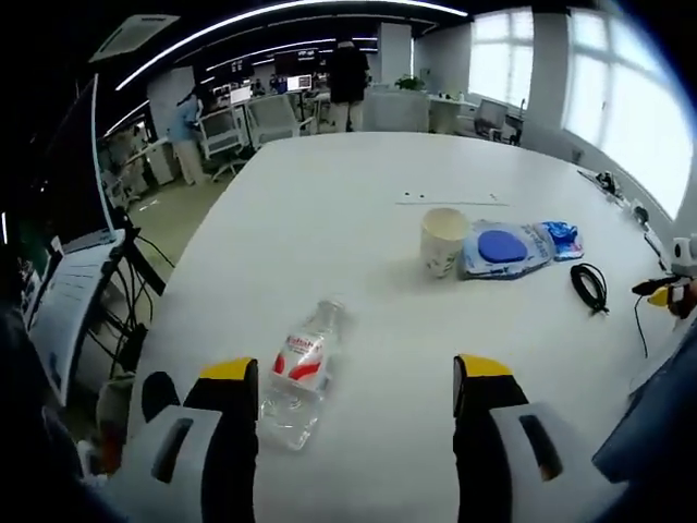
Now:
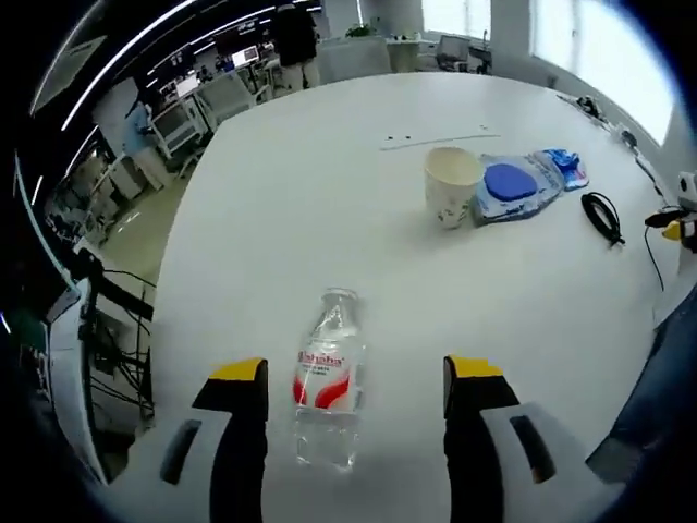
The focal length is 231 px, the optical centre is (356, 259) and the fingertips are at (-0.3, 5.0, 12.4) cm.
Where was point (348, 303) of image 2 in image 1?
[338, 314]
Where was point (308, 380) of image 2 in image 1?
[290, 357]
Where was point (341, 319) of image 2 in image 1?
[330, 321]
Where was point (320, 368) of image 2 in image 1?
[303, 350]
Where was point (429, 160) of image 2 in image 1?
[427, 217]
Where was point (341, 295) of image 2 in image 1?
[334, 305]
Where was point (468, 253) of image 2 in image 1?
[451, 300]
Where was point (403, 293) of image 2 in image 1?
[384, 320]
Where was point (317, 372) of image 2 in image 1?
[300, 352]
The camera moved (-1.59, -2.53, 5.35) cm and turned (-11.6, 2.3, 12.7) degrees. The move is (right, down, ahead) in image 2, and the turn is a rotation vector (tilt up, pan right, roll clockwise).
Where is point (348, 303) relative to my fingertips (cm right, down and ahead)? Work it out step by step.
Match in image 1: (338, 314)
Lens distortion: small
Corrected for the turn = (338, 314) rotated by (11.6, -2.3, -12.7) degrees = (336, 270)
Shift in y = 270 - 303 = -33 px
Pixels from centre = 270 - 259 = 11 px
Depth = (focal length * move down - pixels from centre * move ahead) / shift = (231 * (-2.53) - 11 * 5.35) / (-33) = (-584.43 - 58.85) / (-33) = -643.28 / (-33) = 19.5 cm
Right of the camera = (x - centre x) * depth / focal length = (348 - 356) * 19.5 / 231 = -0.7 cm
Down from the camera = (y - centre y) * depth / focal length = (303 - 259) * 19.5 / 231 = 3.7 cm
Offset = (right, down, depth) - fingertips = (-0.7, 3.7, 19.5) - (-0.3, 5.0, 12.4) = (-0.4, -1.3, 7.1) cm
Between the fingers? no
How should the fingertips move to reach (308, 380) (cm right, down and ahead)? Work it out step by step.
Match in image 1: (290, 357)
Lens distortion: significant, but it mostly cancels in the depth
Corrected for the turn = (290, 357) rotated by (11.6, -2.3, -12.7) degrees = (302, 319)
Shift in y = 319 - 380 = -61 px
Pixels from centre = 319 - 259 = 60 px
Depth = (focal length * move down - pixels from centre * move ahead) / shift = (231 * (-2.53) - 60 * 5.35) / (-61) = (-584.43 - 321) / (-61) = -905.43 / (-61) = 14.8 cm
Right of the camera: about -3.4 cm
Down from the camera: about 8.8 cm
Offset = (right, down, depth) - fingertips = (-3.4, 8.8, 14.8) - (-0.3, 5.0, 12.4) = (-3.1, 3.8, 2.4) cm
Between the fingers? no
